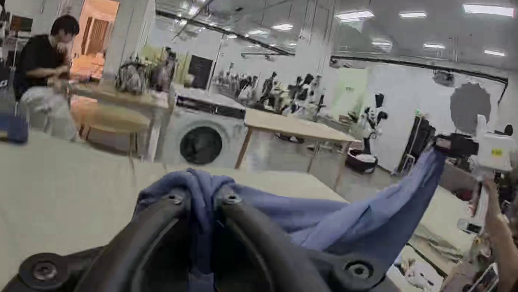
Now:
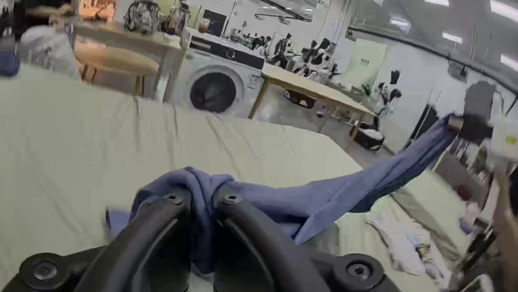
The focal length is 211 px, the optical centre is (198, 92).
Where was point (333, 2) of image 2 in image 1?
[313, 35]
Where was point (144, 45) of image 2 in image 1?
[135, 104]
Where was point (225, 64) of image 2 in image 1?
[210, 119]
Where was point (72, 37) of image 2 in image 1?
[69, 97]
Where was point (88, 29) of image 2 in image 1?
[83, 90]
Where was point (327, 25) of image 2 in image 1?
[310, 59]
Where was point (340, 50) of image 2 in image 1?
[325, 81]
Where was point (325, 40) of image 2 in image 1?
[309, 76]
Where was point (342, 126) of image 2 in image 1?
[335, 155]
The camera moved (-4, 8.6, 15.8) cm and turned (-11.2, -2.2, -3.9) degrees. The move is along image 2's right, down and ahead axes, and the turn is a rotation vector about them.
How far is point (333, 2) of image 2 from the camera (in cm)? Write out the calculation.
Same point in image 1: (313, 35)
Lens distortion: too large to triangulate
Estimated depth ≈ 552.7 cm
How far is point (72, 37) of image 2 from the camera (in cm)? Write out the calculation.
Same point in image 1: (69, 97)
Lens distortion: too large to triangulate
Estimated depth ≈ 133.1 cm
